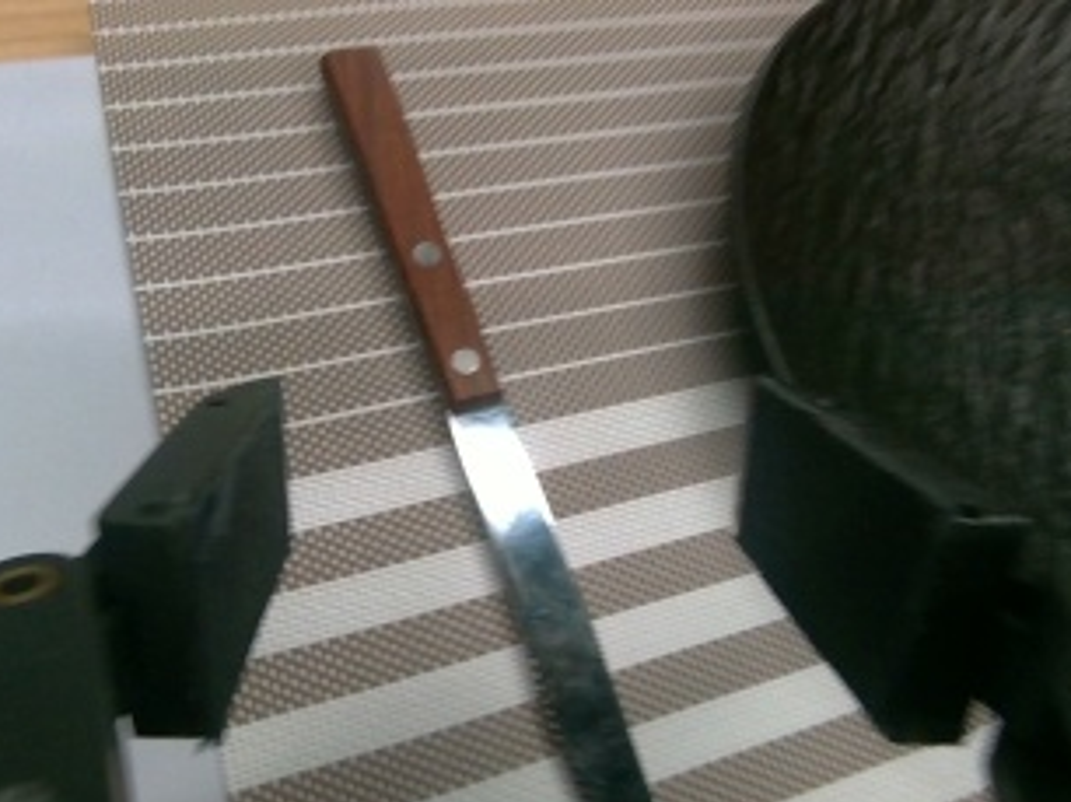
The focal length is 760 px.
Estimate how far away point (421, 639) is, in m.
0.16
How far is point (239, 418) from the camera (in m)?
0.09
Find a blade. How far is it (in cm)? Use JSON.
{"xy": [547, 607], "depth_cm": 15.9}
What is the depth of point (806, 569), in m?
0.09
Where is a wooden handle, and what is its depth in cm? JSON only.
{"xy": [369, 106], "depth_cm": 18.4}
